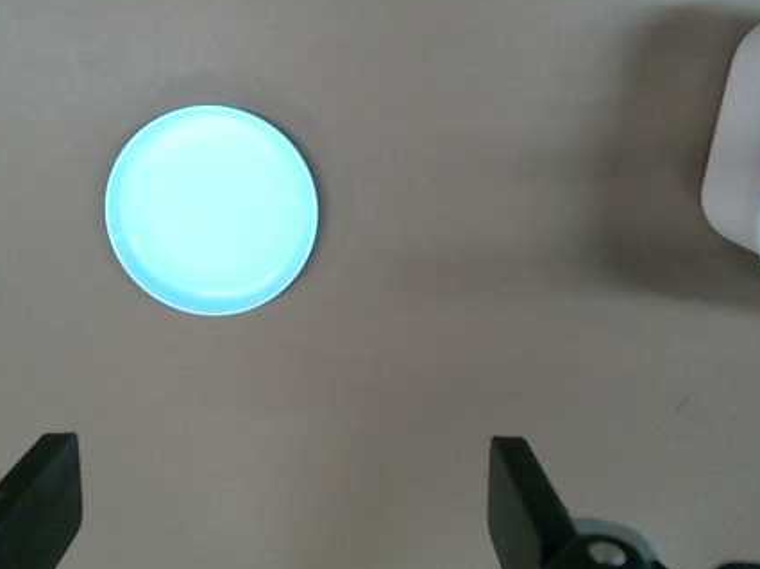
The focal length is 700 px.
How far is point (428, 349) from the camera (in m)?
0.644
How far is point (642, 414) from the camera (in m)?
0.652
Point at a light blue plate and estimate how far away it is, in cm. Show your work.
Location: (211, 197)
Edges: (106, 210), (317, 210)
Span in the image = 317 - 106 = 211 px
Actual span ~ 18.6 cm
Distance from the camera = focal length * actual span / span in the image = 700 * 18.6 / 211 = 61.7 cm
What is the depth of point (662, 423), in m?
0.654
